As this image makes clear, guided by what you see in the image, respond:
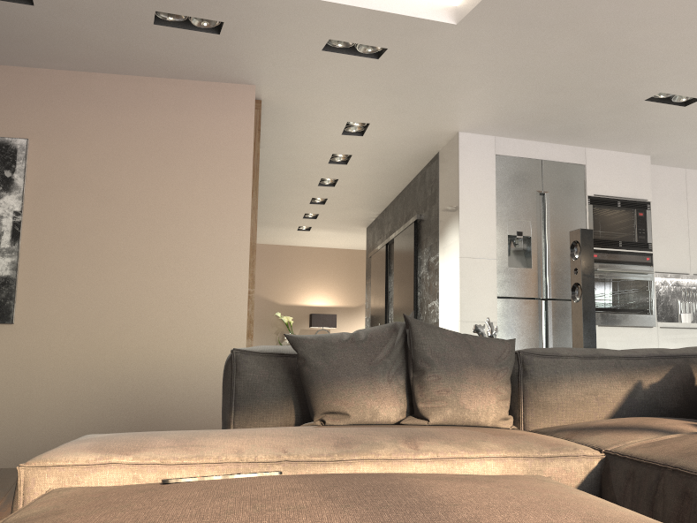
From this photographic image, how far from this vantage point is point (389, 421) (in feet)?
8.56

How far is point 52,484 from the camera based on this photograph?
6.51ft

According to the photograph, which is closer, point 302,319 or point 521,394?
point 521,394

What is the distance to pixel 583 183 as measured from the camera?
6.57 meters

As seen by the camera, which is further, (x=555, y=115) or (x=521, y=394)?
(x=555, y=115)

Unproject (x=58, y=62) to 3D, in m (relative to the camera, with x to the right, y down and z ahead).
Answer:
(-1.82, -1.26, 5.06)

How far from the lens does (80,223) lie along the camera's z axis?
16.7 ft

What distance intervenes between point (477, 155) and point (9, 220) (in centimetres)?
345

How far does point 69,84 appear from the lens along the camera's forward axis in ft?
17.0

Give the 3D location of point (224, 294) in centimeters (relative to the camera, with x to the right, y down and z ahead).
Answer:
(-80, 21, 515)

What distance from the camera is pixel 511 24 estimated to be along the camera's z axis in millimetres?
4238

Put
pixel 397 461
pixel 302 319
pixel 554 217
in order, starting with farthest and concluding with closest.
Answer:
pixel 302 319
pixel 554 217
pixel 397 461

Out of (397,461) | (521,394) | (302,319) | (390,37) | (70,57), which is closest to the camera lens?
(397,461)

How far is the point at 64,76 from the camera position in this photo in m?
5.19

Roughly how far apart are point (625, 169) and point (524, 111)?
1.54 metres

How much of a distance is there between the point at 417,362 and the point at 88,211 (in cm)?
317

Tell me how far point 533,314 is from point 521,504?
531 cm

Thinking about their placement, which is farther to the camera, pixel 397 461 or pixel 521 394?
pixel 521 394

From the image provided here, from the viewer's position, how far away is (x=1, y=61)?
5086mm

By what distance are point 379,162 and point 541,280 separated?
195 cm

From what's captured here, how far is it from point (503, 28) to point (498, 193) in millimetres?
2179

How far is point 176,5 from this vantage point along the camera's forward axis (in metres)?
4.19

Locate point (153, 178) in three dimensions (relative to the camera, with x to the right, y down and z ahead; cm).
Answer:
(-126, -55, 518)
